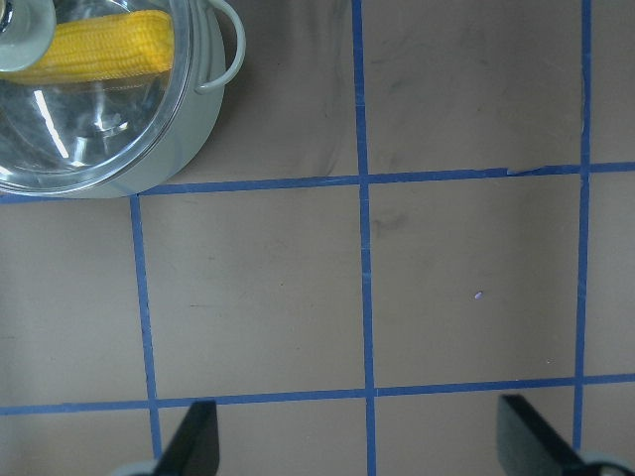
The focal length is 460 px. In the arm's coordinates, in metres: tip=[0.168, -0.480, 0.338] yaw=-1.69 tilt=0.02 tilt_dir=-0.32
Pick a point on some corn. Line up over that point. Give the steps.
Corn: at (100, 45)
Where the gripper would land: (330, 269)
Error right in the picture: about -0.193 m
Error up in the picture: about 0.208 m
Picture right, in the arm's axes = (cos(yaw), sin(yaw)) = (cos(-1.69), sin(-1.69)) = (-0.119, -0.993)
Picture up, in the arm's axes = (-sin(yaw), cos(yaw)) = (0.993, -0.119)
Move = error right * picture right + error up * picture up = -0.193 * (-0.119, -0.993) + 0.208 * (0.993, -0.119) = (0.230, 0.167) m
Goal = tip + move = (0.168, -0.480) + (0.230, 0.167) = (0.398, -0.313) m
Distance to move = sqrt(0.230^2 + 0.167^2) = 0.284 m
Lined up already (within 0.02 m)? 0.284 >= 0.02, so no
